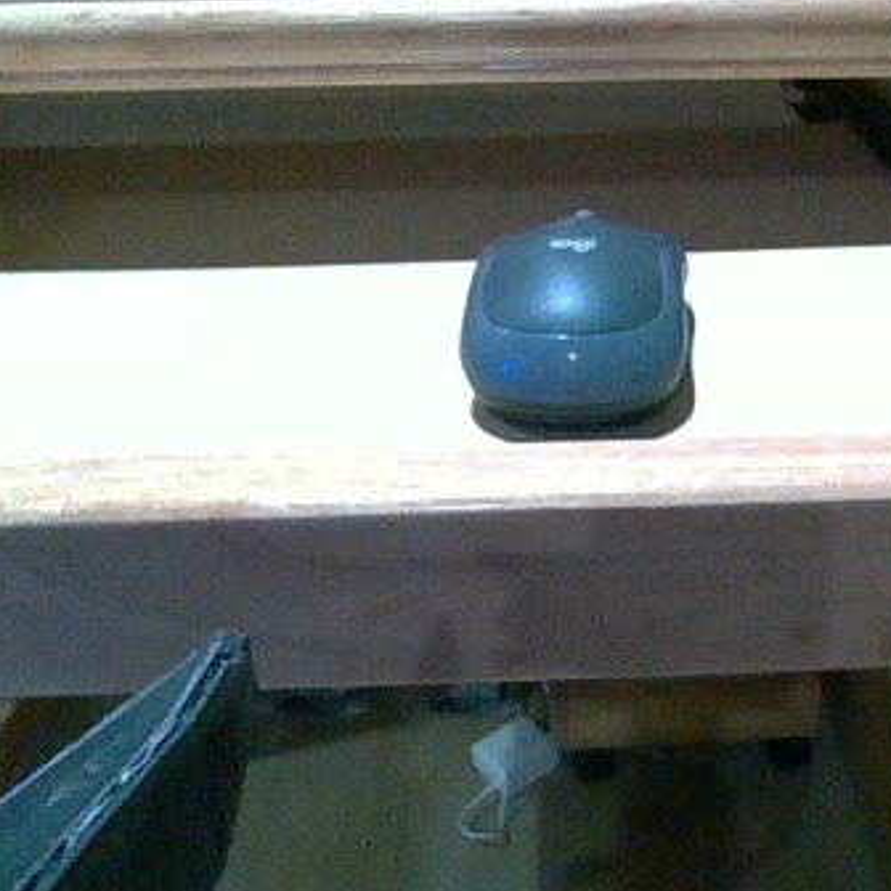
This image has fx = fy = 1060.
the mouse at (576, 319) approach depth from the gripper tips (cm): 16
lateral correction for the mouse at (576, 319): left
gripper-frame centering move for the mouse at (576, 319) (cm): left by 1, down by 3
